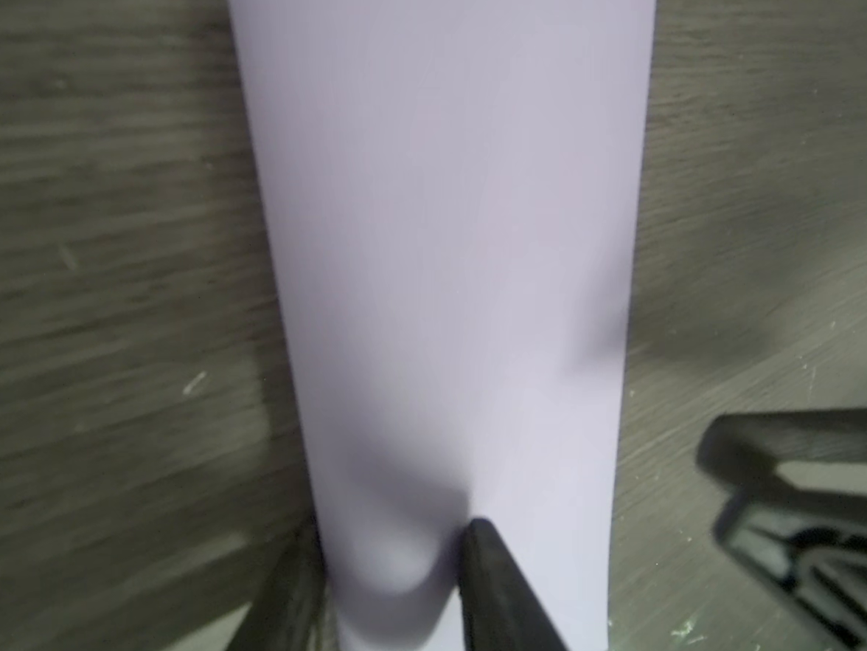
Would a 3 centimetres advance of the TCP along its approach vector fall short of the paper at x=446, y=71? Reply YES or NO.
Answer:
NO
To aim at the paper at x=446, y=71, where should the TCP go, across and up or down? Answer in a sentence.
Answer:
Adjust 1.0 centimetres to the right and 8.0 centimetres up.
